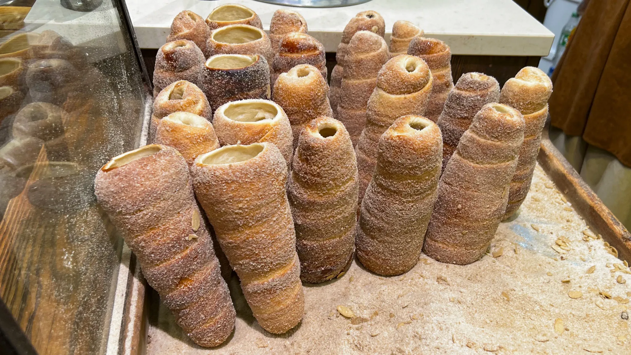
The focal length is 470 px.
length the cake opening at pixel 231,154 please 6.3cm.
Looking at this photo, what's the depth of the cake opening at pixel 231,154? 43.0cm.
